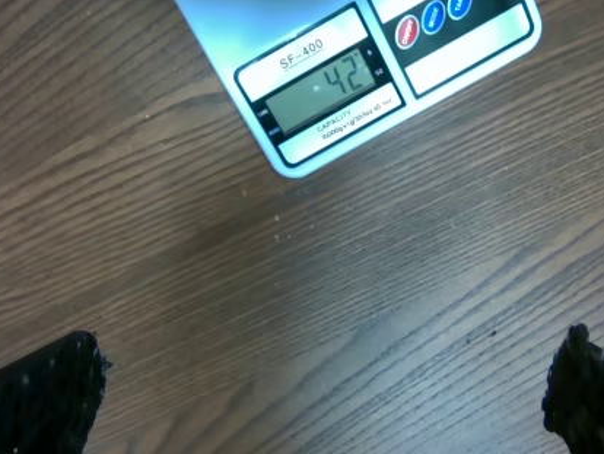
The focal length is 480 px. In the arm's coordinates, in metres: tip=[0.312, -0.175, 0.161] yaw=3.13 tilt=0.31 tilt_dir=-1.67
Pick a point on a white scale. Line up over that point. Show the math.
White scale: at (343, 44)
Going straight down, the gripper lands at: (323, 208)
Gap right in the picture ~ 0.009 m
Gap up in the picture ~ 0.085 m
Picture right, in the arm's axes = (cos(yaw), sin(yaw)) = (cos(3.13), sin(3.13)) = (-1.000, 0.012)
Picture up, in the arm's axes = (-sin(yaw), cos(yaw)) = (-0.012, -1.000)
Move = gap right * picture right + gap up * picture up = 0.009 * (-1.000, 0.012) + 0.085 * (-0.012, -1.000) = (-0.010, -0.085) m
Target = tip + move = (0.312, -0.175) + (-0.010, -0.085) = (0.302, -0.260) m
Length of the move = sqrt((-0.010)**2 + (-0.085)**2) = 0.086 m
Lined up already (within 0.02 m)? 0.086 >= 0.02, so no
